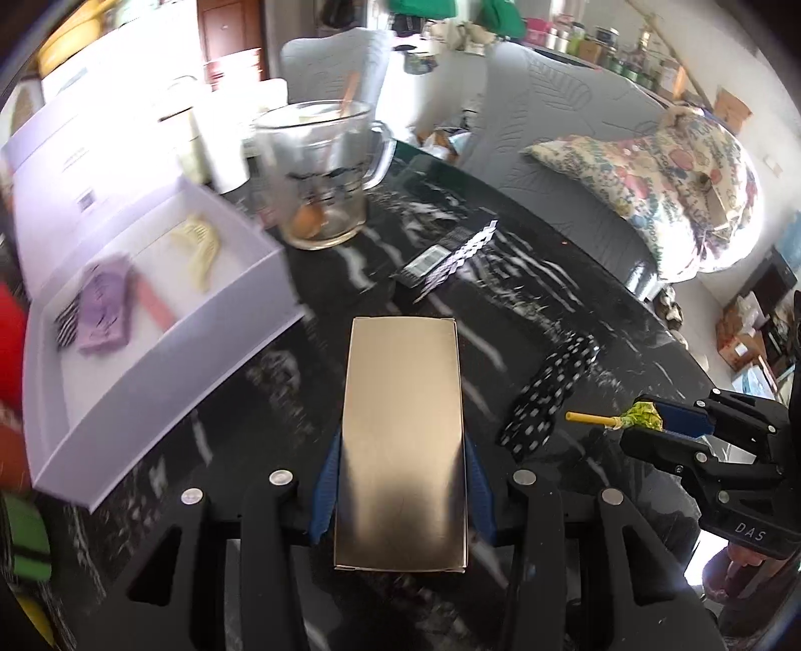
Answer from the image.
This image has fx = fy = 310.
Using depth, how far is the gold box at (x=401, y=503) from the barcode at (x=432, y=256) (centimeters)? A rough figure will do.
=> 16 centimetres.
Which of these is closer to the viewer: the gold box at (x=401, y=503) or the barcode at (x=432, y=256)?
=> The gold box.
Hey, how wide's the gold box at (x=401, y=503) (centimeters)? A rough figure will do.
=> 4 centimetres.
